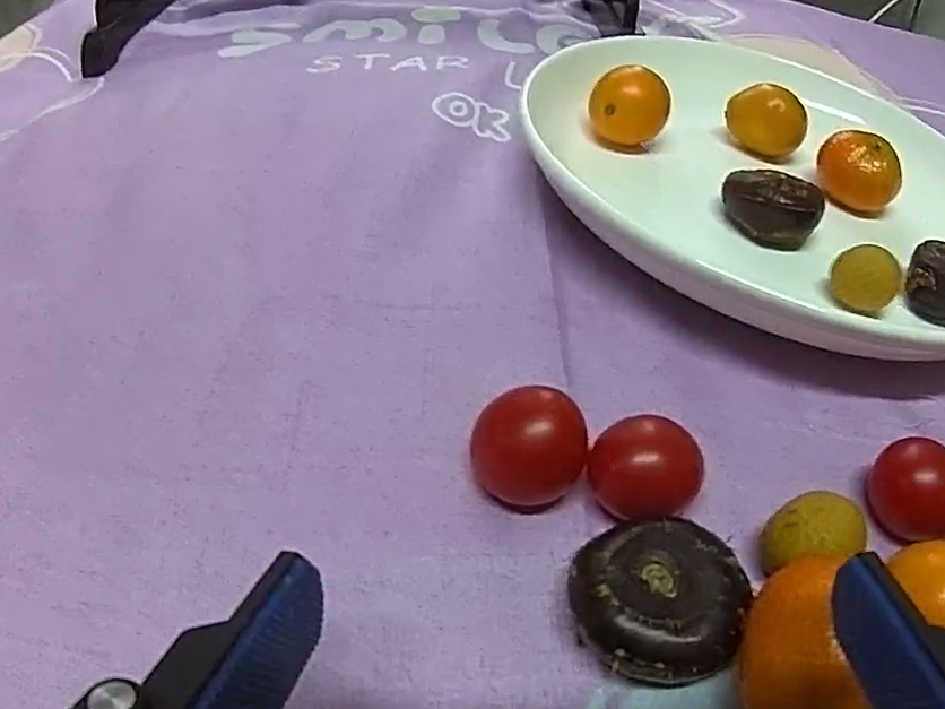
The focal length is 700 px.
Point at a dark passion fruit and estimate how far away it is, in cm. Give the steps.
Location: (778, 207)
Endpoints: (721, 191), (819, 223)
Span in pixels = √((819 − 721)² + (223 − 191)²) = 103 px
Actual span ≈ 4.1 cm
Distance = focal length × actual span ÷ span in pixels = 700 × 4.1 ÷ 103 = 27.9 cm
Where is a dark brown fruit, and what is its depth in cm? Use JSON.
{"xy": [659, 595], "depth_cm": 14.6}
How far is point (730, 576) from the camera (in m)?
0.152
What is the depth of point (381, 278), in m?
0.226
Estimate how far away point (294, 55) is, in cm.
33.4
